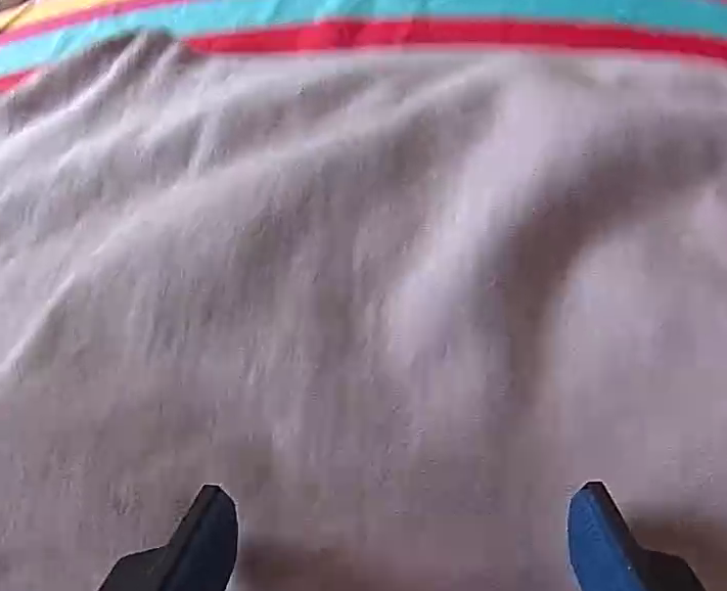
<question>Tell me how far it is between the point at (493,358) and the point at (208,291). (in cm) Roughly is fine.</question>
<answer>approx 9 cm</answer>
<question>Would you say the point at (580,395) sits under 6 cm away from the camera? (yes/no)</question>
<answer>no</answer>
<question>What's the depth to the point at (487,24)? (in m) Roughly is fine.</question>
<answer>Estimated at 0.31 m.</answer>
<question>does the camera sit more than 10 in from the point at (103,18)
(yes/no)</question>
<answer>yes</answer>
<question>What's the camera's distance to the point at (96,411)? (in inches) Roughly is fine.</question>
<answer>Around 6 in.</answer>
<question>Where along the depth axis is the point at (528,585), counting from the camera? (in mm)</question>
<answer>I'd estimate 115 mm.</answer>
